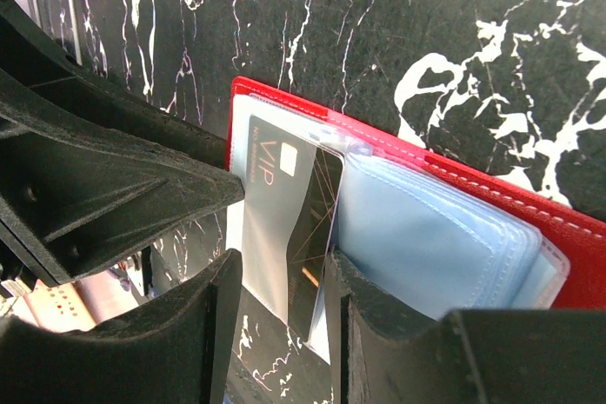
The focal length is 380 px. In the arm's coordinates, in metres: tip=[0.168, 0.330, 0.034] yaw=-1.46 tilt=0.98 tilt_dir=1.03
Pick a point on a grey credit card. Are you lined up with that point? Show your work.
Grey credit card: pixel (293, 175)
Spot straight below the gripper: (299, 250)
Gap right in the picture ≈ -0.003 m
Gap up in the picture ≈ 0.030 m
Picture right, in the arm's axes = (cos(yaw), sin(yaw)) = (cos(-1.46), sin(-1.46)) = (0.111, -0.994)
Picture up, in the arm's axes = (-sin(yaw), cos(yaw)) = (0.994, 0.111)
Move = gap right * picture right + gap up * picture up = -0.003 * (0.111, -0.994) + 0.030 * (0.994, 0.111) = (0.029, 0.006) m
Goal = tip + move = (0.168, 0.330) + (0.029, 0.006) = (0.197, 0.336) m
Length of the move = sqrt(0.029^2 + 0.006^2) = 0.030 m
Lined up (within 0.02 m)? 0.030 >= 0.02, so no
